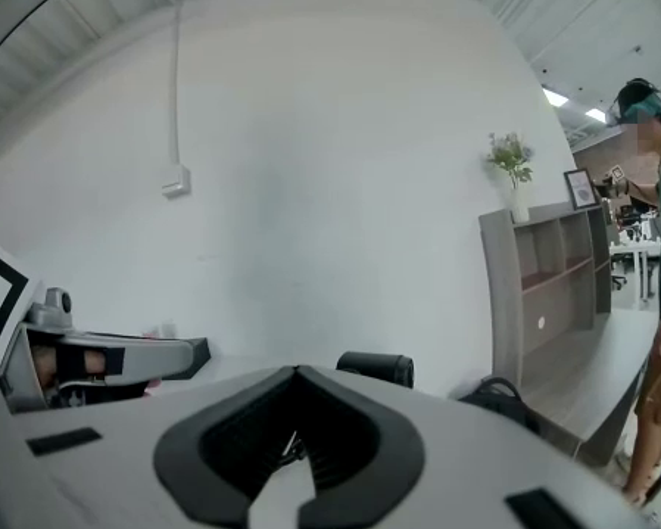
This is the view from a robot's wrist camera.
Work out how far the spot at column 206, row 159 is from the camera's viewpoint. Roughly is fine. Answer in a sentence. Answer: Seen from the camera, the spot at column 206, row 159 lies at a depth of 607 millimeters.
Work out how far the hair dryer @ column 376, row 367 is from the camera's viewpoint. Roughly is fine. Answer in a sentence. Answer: Seen from the camera, the hair dryer @ column 376, row 367 lies at a depth of 329 millimeters.
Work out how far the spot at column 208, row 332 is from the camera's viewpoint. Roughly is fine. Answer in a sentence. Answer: Seen from the camera, the spot at column 208, row 332 lies at a depth of 609 millimeters.
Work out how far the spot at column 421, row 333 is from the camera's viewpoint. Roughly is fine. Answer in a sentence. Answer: Seen from the camera, the spot at column 421, row 333 lies at a depth of 703 millimeters.
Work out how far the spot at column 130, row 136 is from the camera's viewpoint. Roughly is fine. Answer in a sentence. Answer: Seen from the camera, the spot at column 130, row 136 lies at a depth of 561 millimeters.
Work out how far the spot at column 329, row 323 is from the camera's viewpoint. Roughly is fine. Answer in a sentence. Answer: Seen from the camera, the spot at column 329, row 323 lies at a depth of 660 millimeters.
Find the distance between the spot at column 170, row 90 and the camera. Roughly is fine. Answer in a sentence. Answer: Looking through the camera, the spot at column 170, row 90 is about 581 millimeters away.
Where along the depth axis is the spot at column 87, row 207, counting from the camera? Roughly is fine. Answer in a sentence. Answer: The z-distance from the camera to the spot at column 87, row 207 is 538 millimeters.
